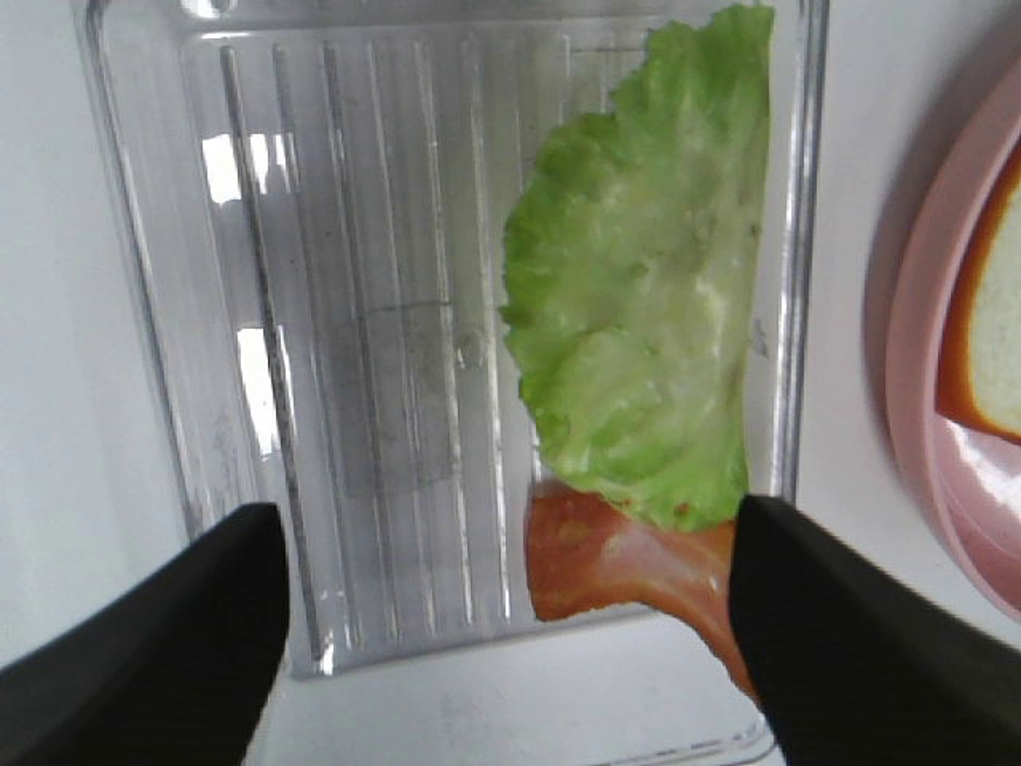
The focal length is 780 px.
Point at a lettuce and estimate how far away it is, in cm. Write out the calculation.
Position in the image: (632, 230)
Edges: (616, 504), (644, 61)
Size in the image = √((644 − 616)² + (504 − 61)²) = 444 px
Real size ≈ 9.4 cm
Depth = focal length × real size / size in the image = 780 × 9.4 / 444 = 16.5 cm
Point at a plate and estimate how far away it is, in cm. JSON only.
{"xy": [962, 471], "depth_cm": 24.8}
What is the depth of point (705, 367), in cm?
16.9
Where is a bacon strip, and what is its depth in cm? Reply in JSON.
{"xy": [594, 557], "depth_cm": 22.5}
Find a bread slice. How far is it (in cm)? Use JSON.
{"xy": [980, 355], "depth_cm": 21.3}
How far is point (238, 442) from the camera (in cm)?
20.3
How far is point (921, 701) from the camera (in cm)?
7.2
